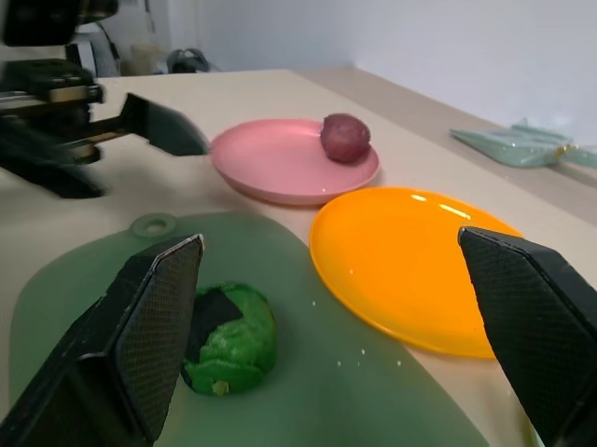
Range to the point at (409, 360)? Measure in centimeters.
23.2 cm
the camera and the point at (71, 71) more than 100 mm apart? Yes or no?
yes
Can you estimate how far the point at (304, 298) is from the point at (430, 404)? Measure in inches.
4.1 in
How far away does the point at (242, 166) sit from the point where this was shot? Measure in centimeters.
42.7 cm
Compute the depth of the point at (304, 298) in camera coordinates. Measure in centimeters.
26.6 cm
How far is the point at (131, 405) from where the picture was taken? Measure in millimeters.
61 mm
